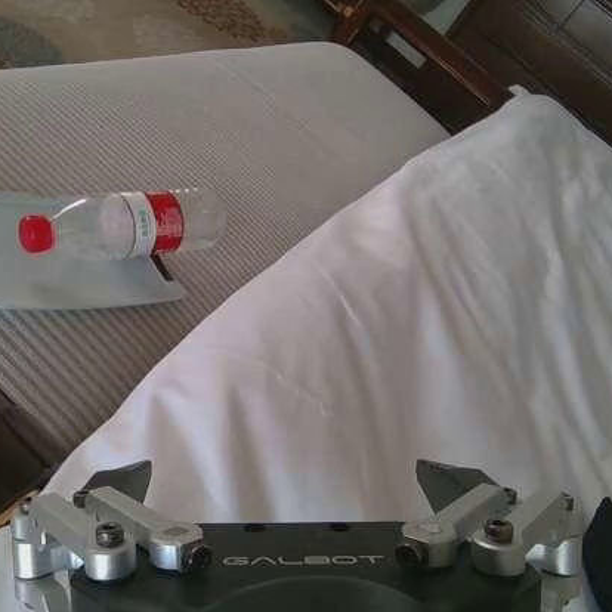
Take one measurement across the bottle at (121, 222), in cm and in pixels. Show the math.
Actual size: about 6.1 cm
Edges: (119, 192), (124, 257)
Size in the image = sqrt((124 - 119)^2 + (257 - 192)^2) = 65 px
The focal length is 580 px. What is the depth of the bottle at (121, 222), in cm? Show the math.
Distance = focal length * actual size / size in the image = 580 * 6.1 / 65 = 54.4 cm
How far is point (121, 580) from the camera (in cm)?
12.3
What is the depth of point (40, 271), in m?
0.512
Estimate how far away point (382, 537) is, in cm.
13.9
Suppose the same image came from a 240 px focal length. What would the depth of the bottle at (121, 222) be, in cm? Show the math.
Distance = focal length * actual size / size in the image = 240 * 6.1 / 65 = 22.5 cm
